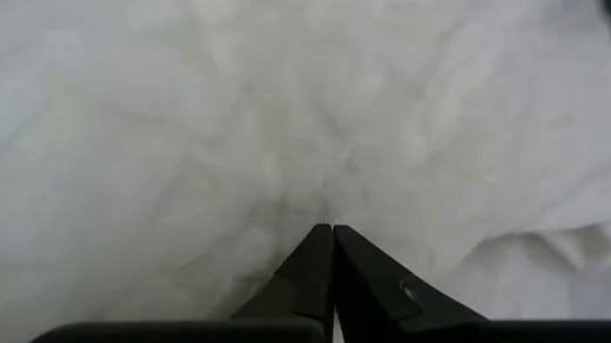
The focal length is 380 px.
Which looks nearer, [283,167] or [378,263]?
[378,263]

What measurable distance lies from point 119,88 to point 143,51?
0.017 m

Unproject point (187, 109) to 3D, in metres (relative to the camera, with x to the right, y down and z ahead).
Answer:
(-0.041, -0.022, 0.134)

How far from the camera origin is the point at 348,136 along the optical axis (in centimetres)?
15.6

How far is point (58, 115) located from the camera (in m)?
0.119

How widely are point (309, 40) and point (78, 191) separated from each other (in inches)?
4.04

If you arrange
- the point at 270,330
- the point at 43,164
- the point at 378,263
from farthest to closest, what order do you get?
the point at 43,164 > the point at 378,263 > the point at 270,330

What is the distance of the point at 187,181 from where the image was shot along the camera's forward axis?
0.127 m

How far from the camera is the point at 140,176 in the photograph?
122 mm

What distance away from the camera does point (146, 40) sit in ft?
0.442

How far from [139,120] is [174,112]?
0.039ft

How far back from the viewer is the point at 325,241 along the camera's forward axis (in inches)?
3.62

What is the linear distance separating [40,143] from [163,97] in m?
0.040

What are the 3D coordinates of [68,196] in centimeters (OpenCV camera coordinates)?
(-7.2, 0.8, 11.4)

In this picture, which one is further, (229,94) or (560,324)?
(229,94)

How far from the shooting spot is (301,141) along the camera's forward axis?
5.85 inches

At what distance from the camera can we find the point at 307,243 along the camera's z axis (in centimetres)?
9.2

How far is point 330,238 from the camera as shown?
0.096 metres

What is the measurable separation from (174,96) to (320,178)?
61 mm

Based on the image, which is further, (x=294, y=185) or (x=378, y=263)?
(x=294, y=185)

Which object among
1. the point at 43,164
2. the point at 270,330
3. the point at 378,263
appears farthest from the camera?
the point at 43,164

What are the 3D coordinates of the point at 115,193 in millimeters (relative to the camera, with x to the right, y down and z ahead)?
(-60, 7, 118)
